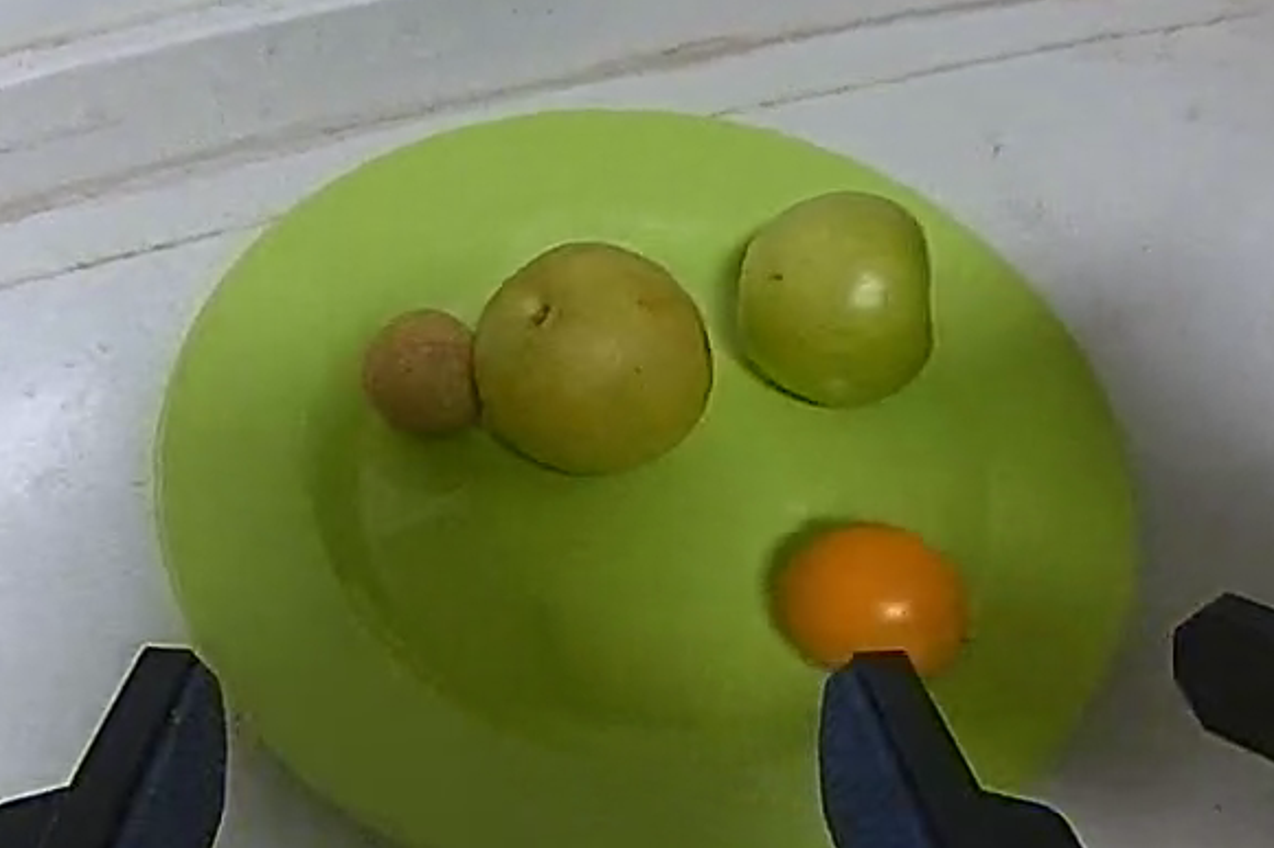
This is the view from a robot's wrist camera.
I'm about to grab the yellow-green fruit @ (x=593, y=347). How wide is it?
Answer:
0.050 m
Looking at this photo, what's the depth of the yellow-green fruit @ (x=593, y=347)?
Answer:
0.276 m
From this vantage point, how far off is the green plate?
Answer:
0.272 m
